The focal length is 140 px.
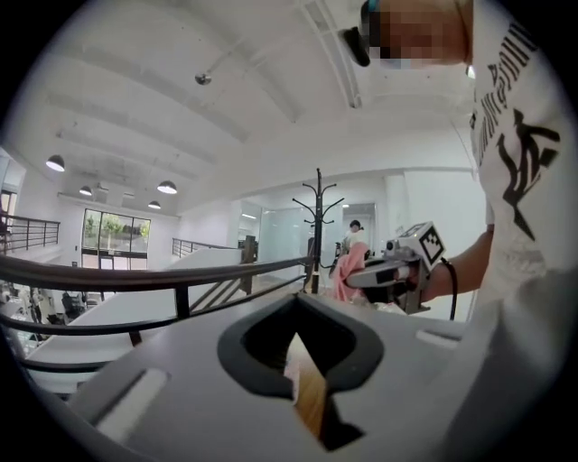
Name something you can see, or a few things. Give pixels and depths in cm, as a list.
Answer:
- coat stand [318,226]: 98.1 cm
- cloth [347,264]: 21.2 cm

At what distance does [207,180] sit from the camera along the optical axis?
3.89m

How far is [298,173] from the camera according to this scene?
2130mm

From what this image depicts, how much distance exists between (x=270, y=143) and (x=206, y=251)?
2434 mm

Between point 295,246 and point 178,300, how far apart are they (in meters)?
3.71

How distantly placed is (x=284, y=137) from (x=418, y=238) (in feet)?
9.62

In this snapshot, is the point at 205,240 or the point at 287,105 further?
the point at 205,240

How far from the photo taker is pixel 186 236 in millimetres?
4697

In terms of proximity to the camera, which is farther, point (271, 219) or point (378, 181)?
point (271, 219)

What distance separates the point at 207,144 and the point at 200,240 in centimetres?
298.6

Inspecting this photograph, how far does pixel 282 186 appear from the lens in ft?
7.67

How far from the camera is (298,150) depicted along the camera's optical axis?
86.58 inches

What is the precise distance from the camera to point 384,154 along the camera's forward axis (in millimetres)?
1481

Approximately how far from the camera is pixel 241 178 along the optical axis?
2.92 m

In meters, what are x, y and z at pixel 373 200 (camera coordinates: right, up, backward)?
(2.101, 0.734, -3.186)

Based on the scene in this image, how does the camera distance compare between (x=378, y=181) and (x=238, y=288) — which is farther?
(x=378, y=181)

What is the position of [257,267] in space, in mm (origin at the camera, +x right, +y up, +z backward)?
(-237, -268, -913)

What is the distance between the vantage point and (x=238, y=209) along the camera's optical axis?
3622 mm
